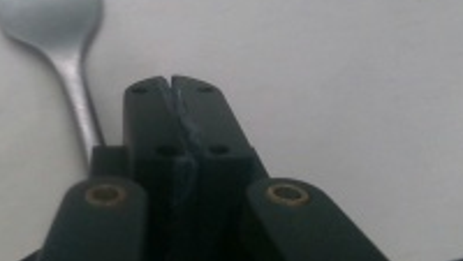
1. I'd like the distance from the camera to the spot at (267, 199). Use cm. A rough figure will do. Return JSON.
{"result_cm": 8}
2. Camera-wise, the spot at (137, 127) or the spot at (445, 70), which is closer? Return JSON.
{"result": "spot at (137, 127)"}
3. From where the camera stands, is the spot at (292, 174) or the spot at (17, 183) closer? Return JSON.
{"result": "spot at (17, 183)"}
